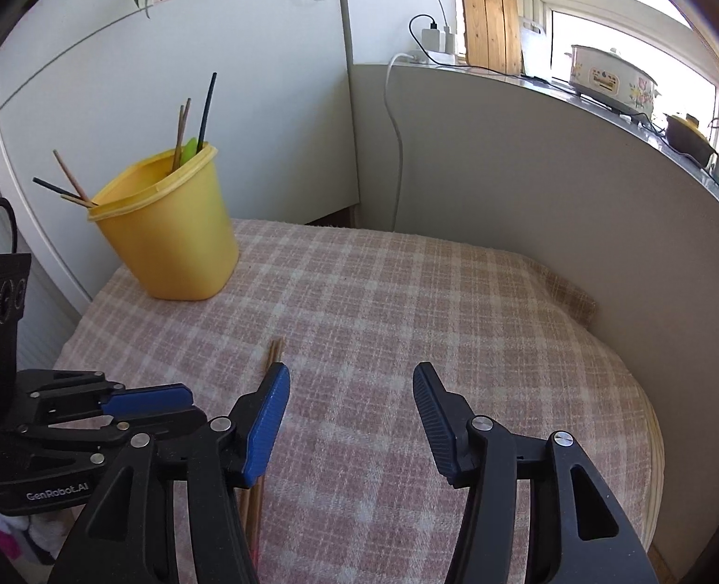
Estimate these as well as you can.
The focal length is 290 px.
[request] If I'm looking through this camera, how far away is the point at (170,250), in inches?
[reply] 8.5 in
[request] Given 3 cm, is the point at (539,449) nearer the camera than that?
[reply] no
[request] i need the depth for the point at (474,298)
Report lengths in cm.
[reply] 25.9 cm
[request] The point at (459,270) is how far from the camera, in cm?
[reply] 28.4 cm
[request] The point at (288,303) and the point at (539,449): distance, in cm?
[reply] 24.0 cm
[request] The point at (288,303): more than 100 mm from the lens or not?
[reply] yes
